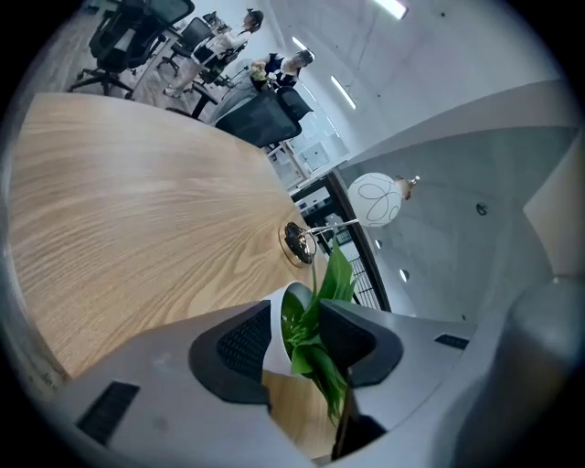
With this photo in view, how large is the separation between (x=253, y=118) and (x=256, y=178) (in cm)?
74.8

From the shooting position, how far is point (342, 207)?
726 mm

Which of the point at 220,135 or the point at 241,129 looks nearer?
the point at 220,135

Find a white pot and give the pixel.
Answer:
[276, 334]

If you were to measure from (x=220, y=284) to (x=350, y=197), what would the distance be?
1.028 ft

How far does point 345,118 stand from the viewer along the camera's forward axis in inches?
144.16

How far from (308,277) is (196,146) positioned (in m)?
0.470

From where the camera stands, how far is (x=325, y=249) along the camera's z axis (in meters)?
0.849

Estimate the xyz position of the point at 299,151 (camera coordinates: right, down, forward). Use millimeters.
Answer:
(168, -2844, 4392)

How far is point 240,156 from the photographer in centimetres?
39.3

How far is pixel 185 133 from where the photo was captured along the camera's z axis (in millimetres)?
202

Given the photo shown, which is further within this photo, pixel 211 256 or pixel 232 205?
pixel 232 205

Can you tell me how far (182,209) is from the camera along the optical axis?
6.28 inches

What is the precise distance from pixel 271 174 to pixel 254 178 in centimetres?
21.5

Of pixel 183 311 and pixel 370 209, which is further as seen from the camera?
pixel 370 209

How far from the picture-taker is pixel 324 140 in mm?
4217

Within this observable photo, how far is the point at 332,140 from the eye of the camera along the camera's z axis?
13.753 ft

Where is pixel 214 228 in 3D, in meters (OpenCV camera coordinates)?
(-0.127, -0.008, 0.201)
